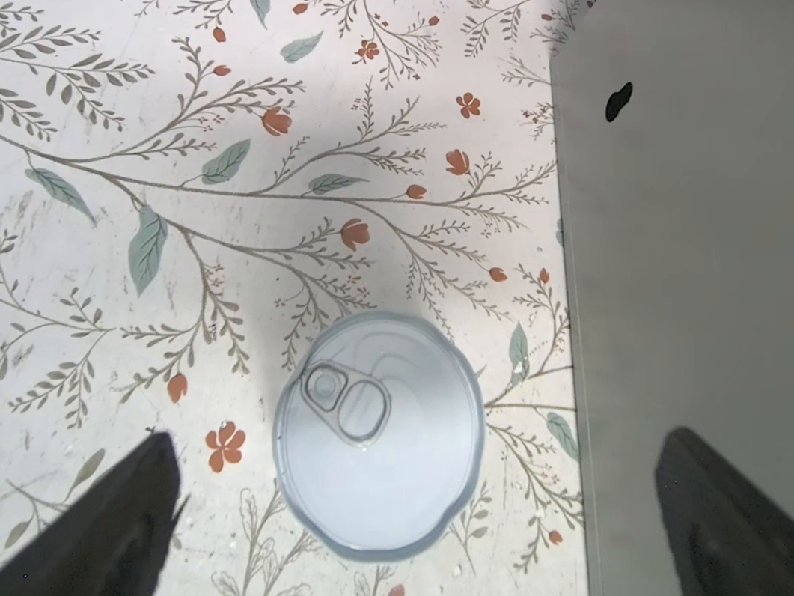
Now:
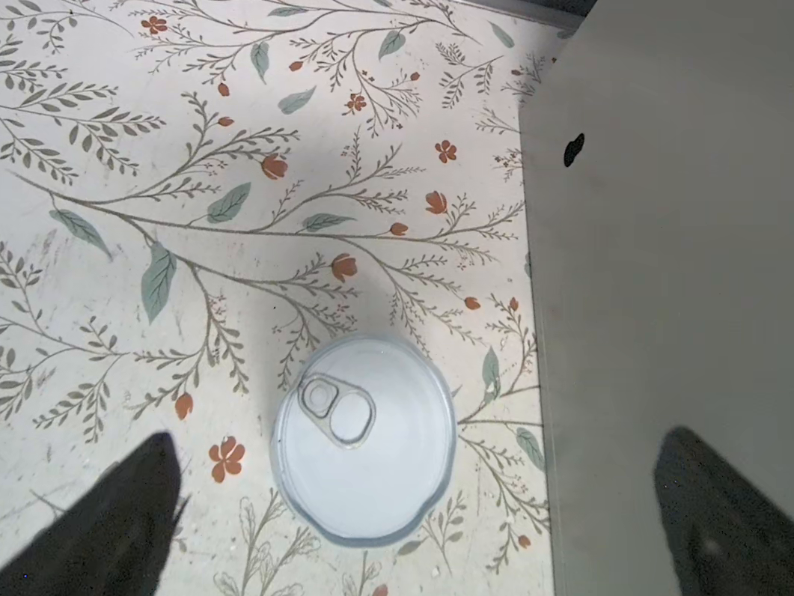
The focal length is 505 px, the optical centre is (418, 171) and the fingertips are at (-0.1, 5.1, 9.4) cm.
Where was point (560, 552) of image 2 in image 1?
[595, 549]
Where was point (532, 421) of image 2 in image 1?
[564, 405]
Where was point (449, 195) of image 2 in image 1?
[472, 154]
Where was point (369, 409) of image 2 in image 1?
[382, 402]
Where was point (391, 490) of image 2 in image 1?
[407, 493]
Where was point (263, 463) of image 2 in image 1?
[266, 450]
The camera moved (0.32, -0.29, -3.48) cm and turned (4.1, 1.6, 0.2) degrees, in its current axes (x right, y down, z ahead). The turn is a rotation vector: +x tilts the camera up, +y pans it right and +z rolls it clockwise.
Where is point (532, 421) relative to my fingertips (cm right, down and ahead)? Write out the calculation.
Match in image 1: (564, 405)
Lens distortion: small, but non-square pixels can throw off triangulation
Estimated depth ≈ 28.4 cm
Right of the camera ≈ 6.4 cm
Down from the camera ≈ 13.2 cm
Offset = (right, down, depth) − fingertips = (6.4, 13.2, 28.4) − (-0.1, 5.1, 9.4) = (6.5, 8.1, 19.0) cm
Would closing now pinch that exact spot? no
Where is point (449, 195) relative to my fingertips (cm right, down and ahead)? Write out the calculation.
Match in image 1: (472, 154)
Lens distortion: small
Corrected for the turn = (472, 154) rotated by (-4.1, -1.6, -0.2) degrees = (458, 190)
Shift in x = 458 − 449 = 9 px, too small to triangulate
Estimated depth ≈ 33.9 cm
Right of the camera = (x − centre x) × depth / focal length = (449 − 418) × 33.9 / 505 = 2.1 cm
Down from the camera = (y − centre y) × depth / focal length = (195 − 171) × 33.9 / 505 = 1.6 cm
Offset = (right, down, depth) − fingertips = (2.1, 1.6, 33.9) − (-0.1, 5.1, 9.4) = (2.2, -3.5, 24.5) cm
Would closing now pinch that exact spot? no
